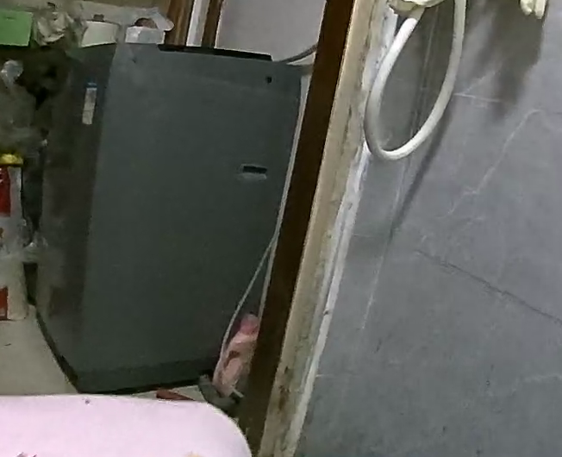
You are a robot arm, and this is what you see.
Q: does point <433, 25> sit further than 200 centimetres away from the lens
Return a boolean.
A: False
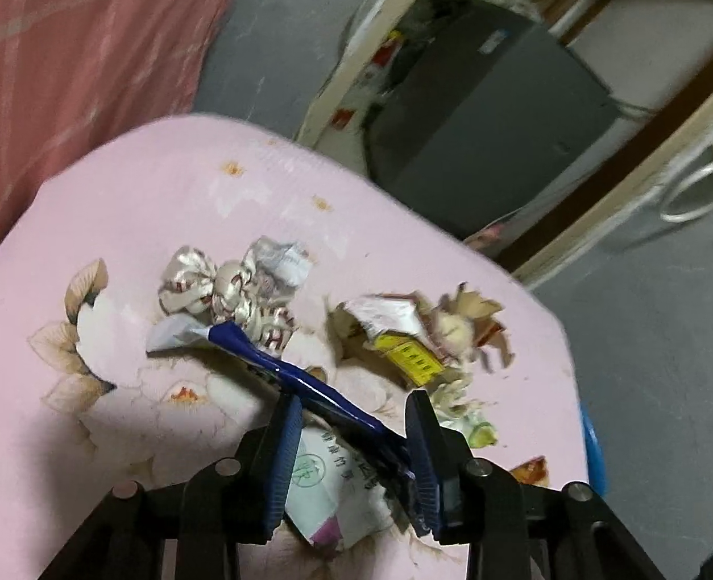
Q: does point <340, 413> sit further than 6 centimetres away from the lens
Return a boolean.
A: True
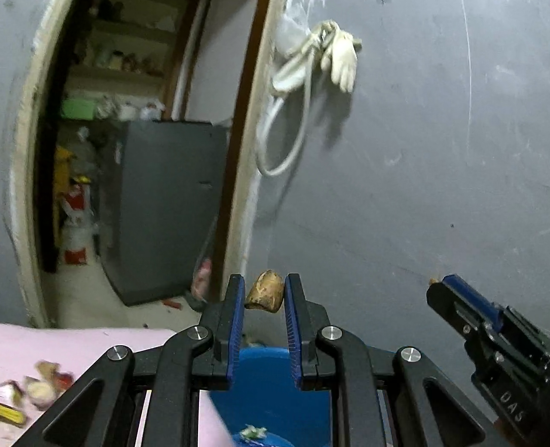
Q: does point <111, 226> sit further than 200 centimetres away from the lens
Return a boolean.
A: False
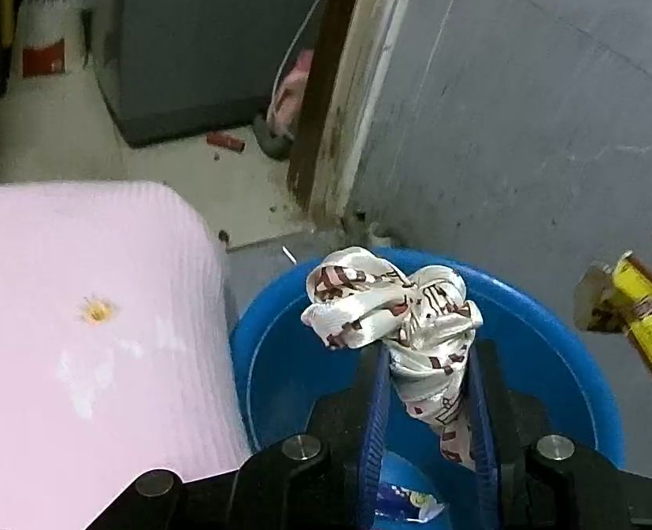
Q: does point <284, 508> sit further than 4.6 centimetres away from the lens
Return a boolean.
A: True
